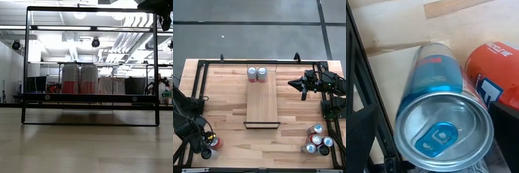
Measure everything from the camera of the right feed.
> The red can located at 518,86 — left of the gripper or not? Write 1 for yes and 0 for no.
0
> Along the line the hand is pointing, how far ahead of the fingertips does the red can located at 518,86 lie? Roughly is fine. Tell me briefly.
I'd say 1 cm.
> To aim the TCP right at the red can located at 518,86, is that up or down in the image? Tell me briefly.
Up.
